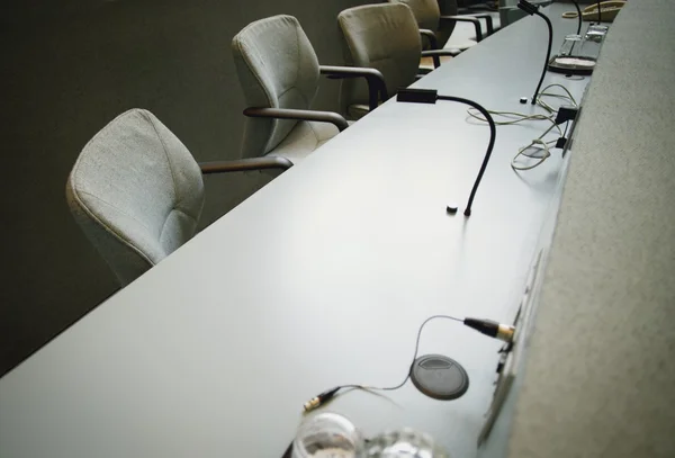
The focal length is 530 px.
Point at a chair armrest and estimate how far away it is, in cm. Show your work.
Location: (297, 115)
Opposite edges: (244, 110), (345, 120)
Size in the image = sqrt((345 - 244)**2 + (120 - 110)**2) = 101 px
Physical size ~ 38.5 cm
Depth = focal length * physical size / size in the image = 530 * 38.5 / 101 = 202.0 cm
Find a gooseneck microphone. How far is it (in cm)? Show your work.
Location: (432, 99)
Opposite edges: (430, 89), (482, 178)
Size in the image = sqrt((482 - 430)**2 + (178 - 89)**2) = 103 px
Physical size ~ 24.8 cm
Depth = focal length * physical size / size in the image = 530 * 24.8 / 103 = 127.6 cm
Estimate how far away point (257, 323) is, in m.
1.062
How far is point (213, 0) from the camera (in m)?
2.430
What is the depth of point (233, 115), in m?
2.720
